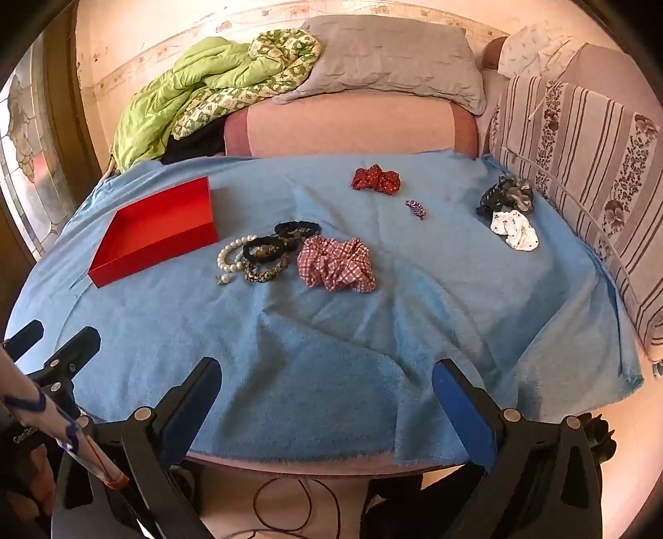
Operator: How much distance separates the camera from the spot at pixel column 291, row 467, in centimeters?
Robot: Roughly 17.0 cm from the viewpoint.
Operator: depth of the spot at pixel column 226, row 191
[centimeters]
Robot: Looks like 49.2 cm.
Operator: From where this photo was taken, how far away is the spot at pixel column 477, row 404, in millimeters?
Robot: Depth: 71 mm.
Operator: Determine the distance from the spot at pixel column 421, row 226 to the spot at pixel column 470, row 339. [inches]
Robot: Around 8.2 in.
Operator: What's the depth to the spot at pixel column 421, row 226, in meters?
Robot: I'd estimate 0.363 m.
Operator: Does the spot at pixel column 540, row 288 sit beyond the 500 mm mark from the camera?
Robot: No.
